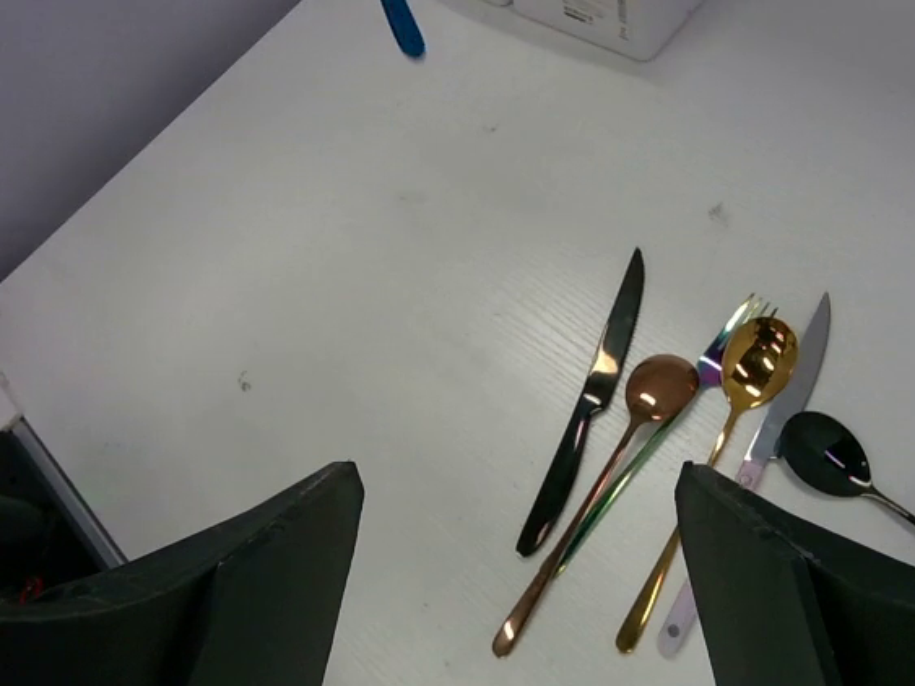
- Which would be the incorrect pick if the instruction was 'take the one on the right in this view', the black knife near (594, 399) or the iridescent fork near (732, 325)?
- The black knife.
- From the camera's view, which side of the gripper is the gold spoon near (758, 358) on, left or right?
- Right.
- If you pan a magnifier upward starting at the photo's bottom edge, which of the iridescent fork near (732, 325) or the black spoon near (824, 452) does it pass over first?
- The black spoon.
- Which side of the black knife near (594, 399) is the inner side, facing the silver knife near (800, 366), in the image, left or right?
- Right.
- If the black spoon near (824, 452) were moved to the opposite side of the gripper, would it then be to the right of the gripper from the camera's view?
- No.
